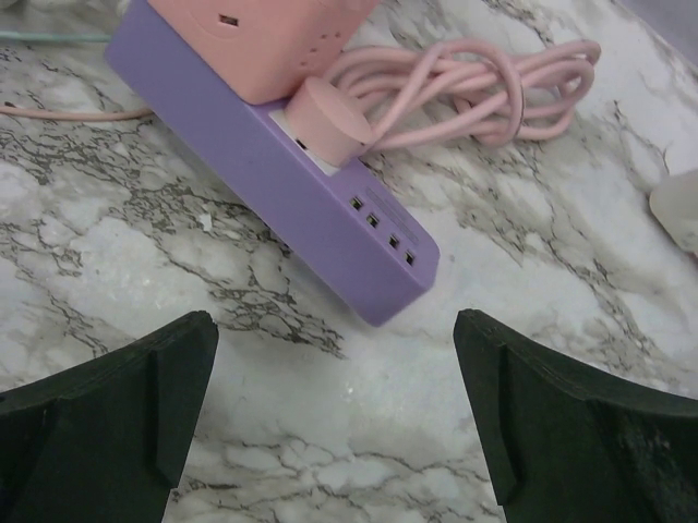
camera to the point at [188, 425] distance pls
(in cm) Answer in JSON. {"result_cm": 12.4}
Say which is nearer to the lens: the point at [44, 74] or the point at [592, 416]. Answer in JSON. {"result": "point at [592, 416]"}
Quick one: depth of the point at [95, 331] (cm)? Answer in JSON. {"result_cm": 17.9}
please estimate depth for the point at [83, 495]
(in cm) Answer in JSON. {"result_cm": 7.6}
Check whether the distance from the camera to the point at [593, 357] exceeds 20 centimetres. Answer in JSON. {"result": true}
